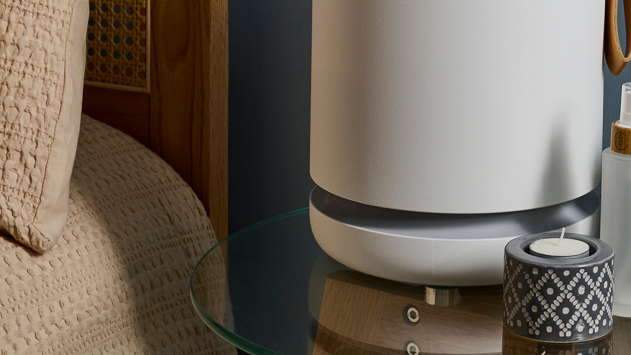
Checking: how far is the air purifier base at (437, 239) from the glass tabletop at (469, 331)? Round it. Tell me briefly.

Estimated: 7 centimeters.

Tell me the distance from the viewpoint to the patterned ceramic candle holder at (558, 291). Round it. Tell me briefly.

86 centimeters from the camera.

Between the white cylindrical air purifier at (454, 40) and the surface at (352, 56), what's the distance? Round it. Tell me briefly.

Looks like 8 centimeters.

